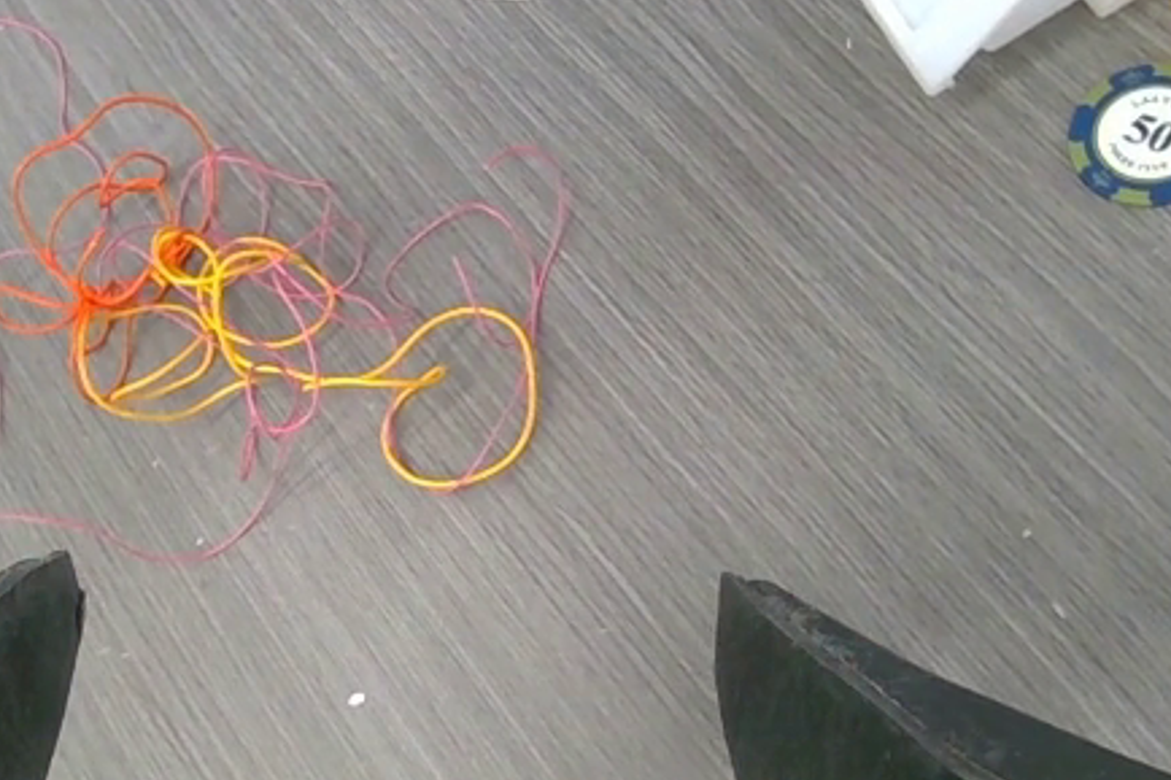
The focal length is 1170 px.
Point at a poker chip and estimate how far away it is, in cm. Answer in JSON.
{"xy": [1158, 122], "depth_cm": 31.4}
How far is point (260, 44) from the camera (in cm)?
43.2
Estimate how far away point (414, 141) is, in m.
0.40
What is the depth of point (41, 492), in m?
0.44
